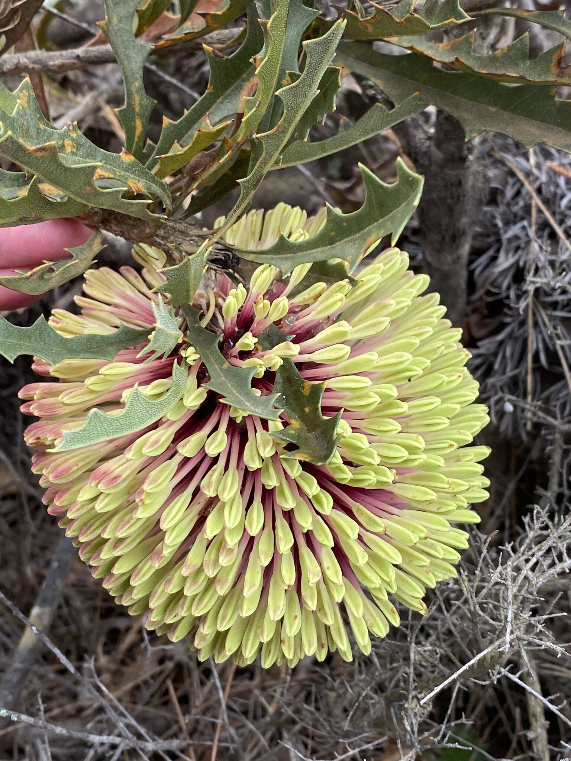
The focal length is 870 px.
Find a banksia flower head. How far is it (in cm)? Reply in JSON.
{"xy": [246, 471], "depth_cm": 23.1}
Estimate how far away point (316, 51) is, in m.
0.203
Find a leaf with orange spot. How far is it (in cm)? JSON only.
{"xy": [351, 225], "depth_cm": 22.0}
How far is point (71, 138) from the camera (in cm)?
21.5
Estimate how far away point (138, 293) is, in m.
0.267
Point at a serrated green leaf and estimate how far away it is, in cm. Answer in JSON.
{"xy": [289, 117], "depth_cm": 20.7}
